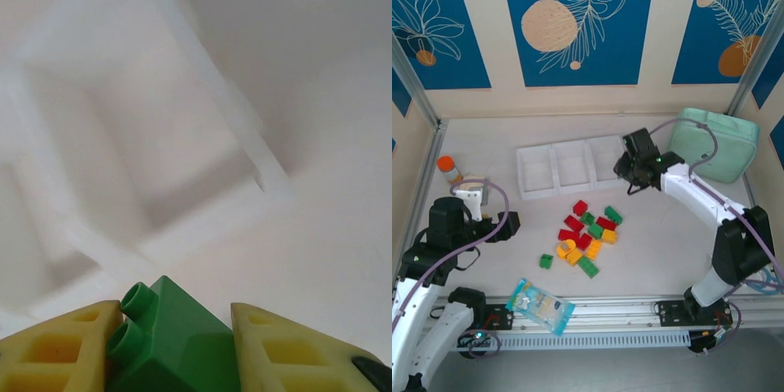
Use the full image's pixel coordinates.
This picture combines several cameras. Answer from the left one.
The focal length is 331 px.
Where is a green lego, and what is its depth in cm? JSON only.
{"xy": [172, 337], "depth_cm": 7.4}
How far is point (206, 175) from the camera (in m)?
0.24
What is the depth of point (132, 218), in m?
0.24
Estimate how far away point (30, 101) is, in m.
0.22
